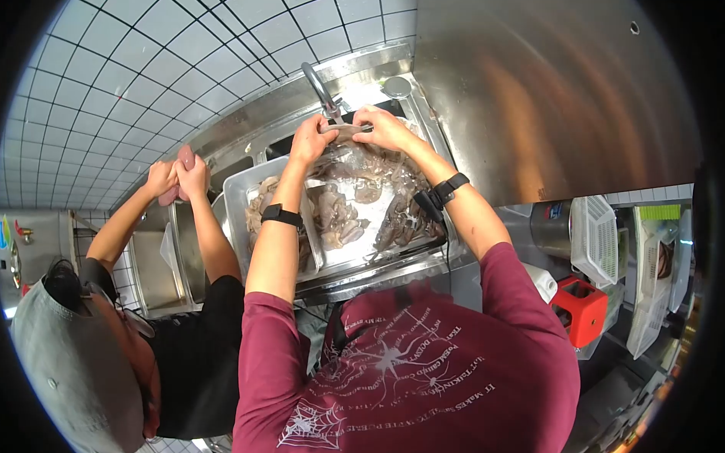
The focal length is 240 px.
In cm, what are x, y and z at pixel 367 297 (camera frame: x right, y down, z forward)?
(1.2, 16.3, 52.9)

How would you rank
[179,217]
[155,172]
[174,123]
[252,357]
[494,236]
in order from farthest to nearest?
[179,217] → [174,123] → [155,172] → [494,236] → [252,357]

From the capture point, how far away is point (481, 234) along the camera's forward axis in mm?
358

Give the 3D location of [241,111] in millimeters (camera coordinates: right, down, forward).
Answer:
(-366, -352, 587)

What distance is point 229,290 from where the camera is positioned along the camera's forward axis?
1.424 ft

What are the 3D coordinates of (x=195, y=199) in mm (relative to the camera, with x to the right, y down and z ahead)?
(-418, -66, 482)

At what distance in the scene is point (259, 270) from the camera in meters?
0.322

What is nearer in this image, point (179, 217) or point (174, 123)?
point (174, 123)

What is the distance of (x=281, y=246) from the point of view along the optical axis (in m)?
0.347

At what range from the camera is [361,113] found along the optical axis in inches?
16.72

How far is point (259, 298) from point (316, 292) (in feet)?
1.148

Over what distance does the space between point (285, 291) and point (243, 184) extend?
0.475 m

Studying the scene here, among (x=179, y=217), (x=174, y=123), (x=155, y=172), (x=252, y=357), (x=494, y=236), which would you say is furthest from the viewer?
(x=179, y=217)

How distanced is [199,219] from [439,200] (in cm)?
55.3

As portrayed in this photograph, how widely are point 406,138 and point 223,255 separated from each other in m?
0.487

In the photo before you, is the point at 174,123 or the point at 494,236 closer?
the point at 494,236

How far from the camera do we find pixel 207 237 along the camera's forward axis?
49.1cm

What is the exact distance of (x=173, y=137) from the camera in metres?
0.550

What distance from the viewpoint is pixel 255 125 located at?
0.691 meters

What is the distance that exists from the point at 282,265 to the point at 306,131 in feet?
0.807

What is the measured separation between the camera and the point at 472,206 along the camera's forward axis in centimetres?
36.4

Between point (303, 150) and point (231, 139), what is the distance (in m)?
0.439
